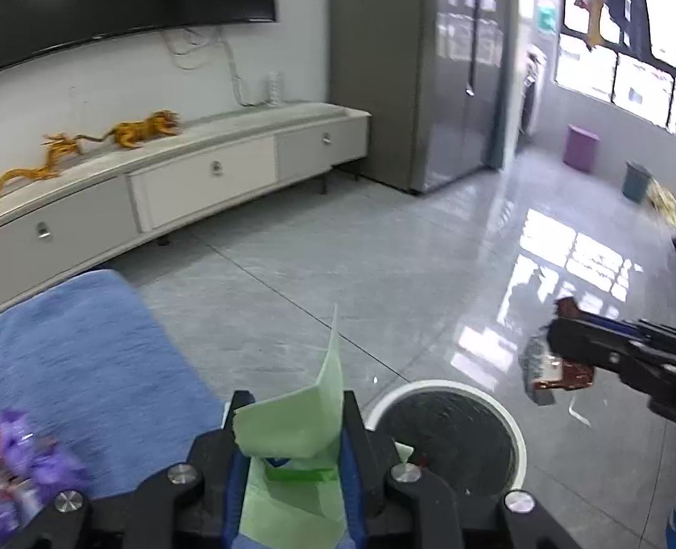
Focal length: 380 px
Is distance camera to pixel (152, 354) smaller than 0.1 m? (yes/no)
No.
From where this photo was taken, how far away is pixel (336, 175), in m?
1.998 m.
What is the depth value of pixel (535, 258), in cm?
147.9 cm.
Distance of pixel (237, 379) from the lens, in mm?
872 mm.
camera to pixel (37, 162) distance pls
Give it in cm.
96.1 cm.
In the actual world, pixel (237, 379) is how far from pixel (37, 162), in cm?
102.3 cm.
